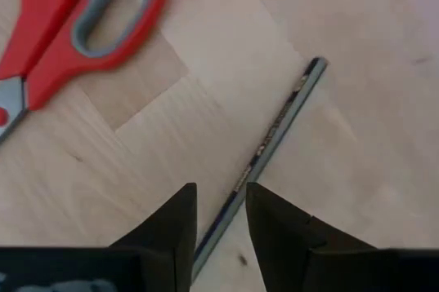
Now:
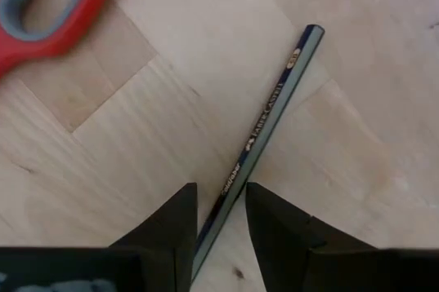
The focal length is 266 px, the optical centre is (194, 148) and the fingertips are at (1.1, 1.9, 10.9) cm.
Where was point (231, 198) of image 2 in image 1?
[242, 194]
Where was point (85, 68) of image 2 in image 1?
[130, 81]
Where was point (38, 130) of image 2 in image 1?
[89, 127]
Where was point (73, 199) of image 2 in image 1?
[112, 186]
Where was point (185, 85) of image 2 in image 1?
[209, 98]
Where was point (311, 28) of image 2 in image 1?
[315, 61]
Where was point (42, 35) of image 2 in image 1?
[101, 53]
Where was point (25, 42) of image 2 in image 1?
[87, 58]
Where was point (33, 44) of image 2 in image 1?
[93, 60]
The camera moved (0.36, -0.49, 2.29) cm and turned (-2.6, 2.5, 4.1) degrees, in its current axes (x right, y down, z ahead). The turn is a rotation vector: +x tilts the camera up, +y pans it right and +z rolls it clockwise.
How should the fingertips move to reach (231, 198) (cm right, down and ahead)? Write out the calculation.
In image 1: (242, 194)
Lens distortion: small
Without the rotation = (242, 194) rotated by (2.6, -2.5, -4.1) degrees = (233, 178)
Parallax in y = 178 - 198 = -20 px
Pixels from centre = 178 - 148 = 30 px
Depth = (focal length * move down - pixels from centre * move ahead) / parallax = (266 * (-0.49) - 30 * 2.29) / (-20) = (-130.34 - 68.7) / (-20) = -199.04 / (-20) = 10.0 cm
Right of the camera = (x - centre x) * depth / focal length = (231 - 194) * 10.0 / 266 = 1.4 cm
Down from the camera = (y - centre y) * depth / focal length = (198 - 148) * 10.0 / 266 = 1.9 cm
Offset = (right, down, depth) - fingertips = (1.4, 1.9, 10.0) - (1.1, 1.9, 10.9) = (0.3, 0.0, -0.9) cm
Between the fingers? yes
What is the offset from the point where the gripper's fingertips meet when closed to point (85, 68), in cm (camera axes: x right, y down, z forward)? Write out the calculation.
In image 1: (130, 81)
Lens distortion: small
Without the rotation = (130, 81) rotated by (2.6, -2.5, -4.1) degrees = (112, 72)
Parallax in x = 112 - 85 = 27 px
Pixels from centre = 112 - 194 = -82 px
Depth = (focal length * move right - pixels from centre * move ahead) / parallax = (266 * 0.36 - (-82) * 2.29) / 27 = (95.76 - (-187.78)) / 27 = 283.54 / 27 = 10.5 cm
Right of the camera = (x - centre x) * depth / focal length = (85 - 194) * 10.5 / 266 = -4.3 cm
Down from the camera = (y - centre y) * depth / focal length = (68 - 148) * 10.5 / 266 = -3.2 cm
Offset = (right, down, depth) - fingertips = (-4.3, -3.2, 10.5) - (1.1, 1.9, 10.9) = (-5.4, -5.1, -0.4) cm
Between the fingers? no
